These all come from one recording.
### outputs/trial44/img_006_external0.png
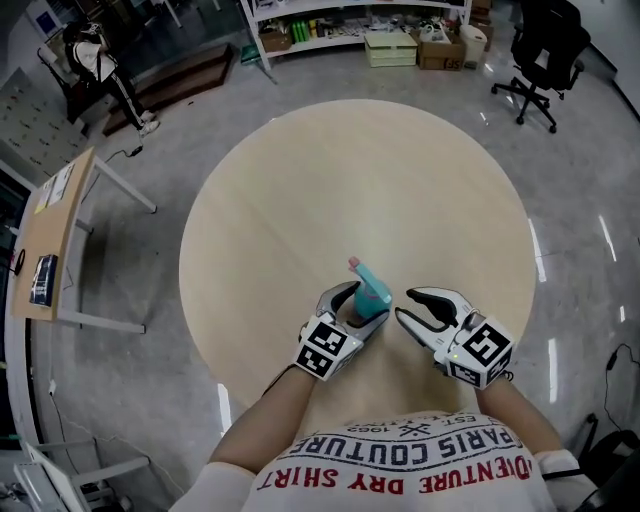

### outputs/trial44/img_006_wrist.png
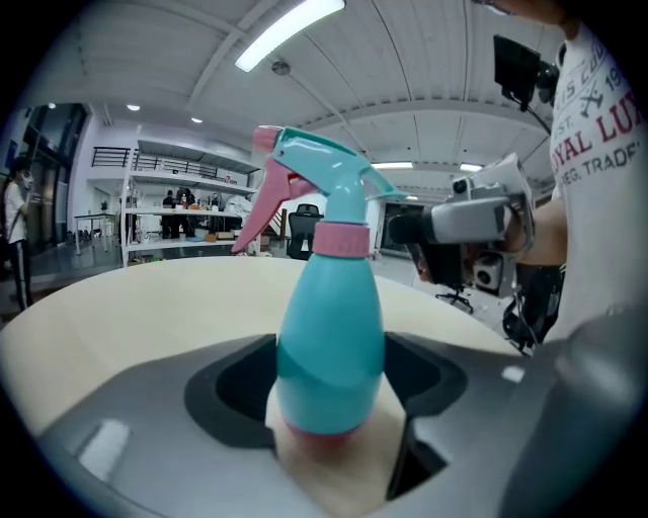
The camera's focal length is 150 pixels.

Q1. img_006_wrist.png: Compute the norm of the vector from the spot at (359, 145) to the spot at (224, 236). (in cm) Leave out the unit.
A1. 315

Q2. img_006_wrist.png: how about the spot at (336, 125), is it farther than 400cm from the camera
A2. No

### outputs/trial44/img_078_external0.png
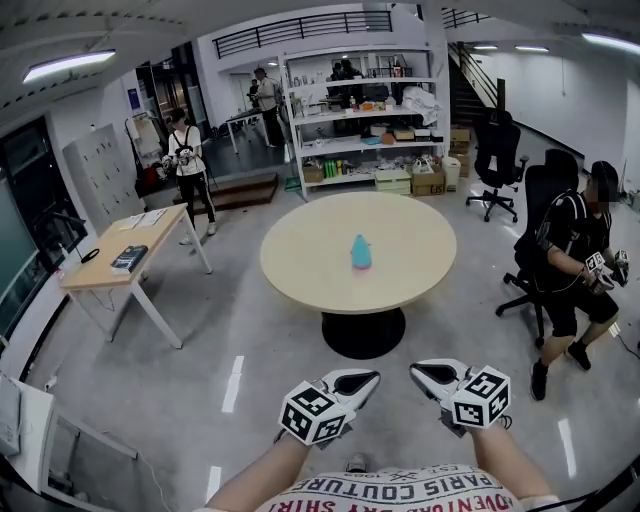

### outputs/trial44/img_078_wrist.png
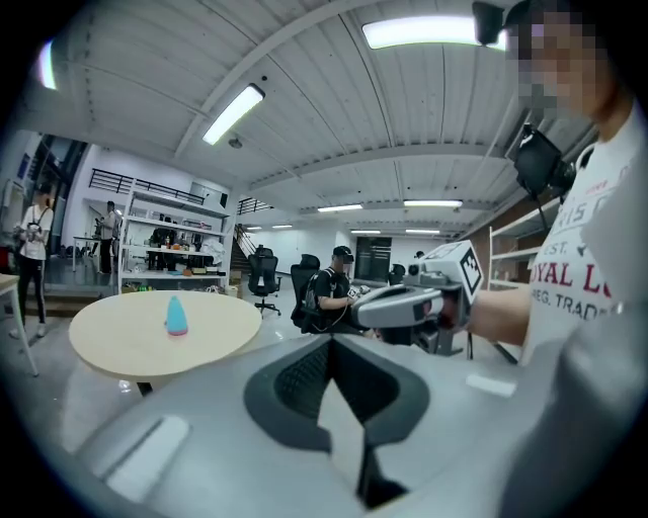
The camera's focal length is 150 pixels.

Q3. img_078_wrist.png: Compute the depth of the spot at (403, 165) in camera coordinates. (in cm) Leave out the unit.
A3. 229

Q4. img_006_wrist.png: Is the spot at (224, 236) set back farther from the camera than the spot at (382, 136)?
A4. No

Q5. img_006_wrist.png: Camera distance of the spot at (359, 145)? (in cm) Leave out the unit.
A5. 278

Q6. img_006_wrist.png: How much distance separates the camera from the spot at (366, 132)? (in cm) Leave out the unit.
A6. 233

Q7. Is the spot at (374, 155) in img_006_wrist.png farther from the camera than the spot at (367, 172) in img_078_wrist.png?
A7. Yes

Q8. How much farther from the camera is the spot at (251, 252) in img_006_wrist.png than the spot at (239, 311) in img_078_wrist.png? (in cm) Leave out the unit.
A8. 183

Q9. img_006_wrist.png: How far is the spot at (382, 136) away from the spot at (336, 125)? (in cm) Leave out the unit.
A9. 97

